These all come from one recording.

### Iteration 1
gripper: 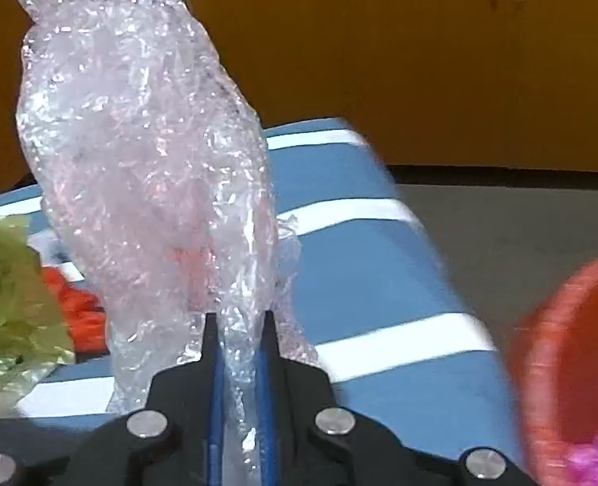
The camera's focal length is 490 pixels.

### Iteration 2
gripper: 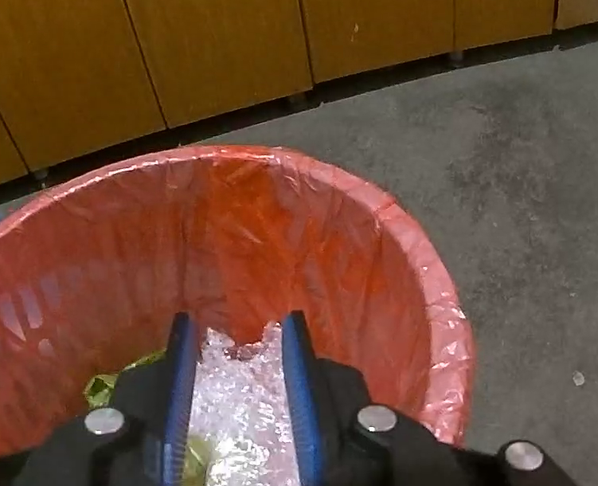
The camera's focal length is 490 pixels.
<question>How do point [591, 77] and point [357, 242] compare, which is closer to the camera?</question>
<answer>point [357, 242]</answer>
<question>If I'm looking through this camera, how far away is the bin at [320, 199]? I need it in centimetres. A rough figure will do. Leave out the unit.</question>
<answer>27</answer>
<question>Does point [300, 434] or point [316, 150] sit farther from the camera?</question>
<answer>point [316, 150]</answer>
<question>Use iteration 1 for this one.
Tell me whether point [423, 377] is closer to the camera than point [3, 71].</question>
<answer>Yes.</answer>
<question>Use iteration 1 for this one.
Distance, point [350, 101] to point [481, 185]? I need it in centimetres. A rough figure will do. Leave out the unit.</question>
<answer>41</answer>
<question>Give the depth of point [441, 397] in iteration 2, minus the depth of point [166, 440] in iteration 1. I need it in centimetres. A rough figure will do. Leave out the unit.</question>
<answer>9</answer>
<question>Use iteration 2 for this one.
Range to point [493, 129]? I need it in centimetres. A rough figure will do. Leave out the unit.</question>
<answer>107</answer>
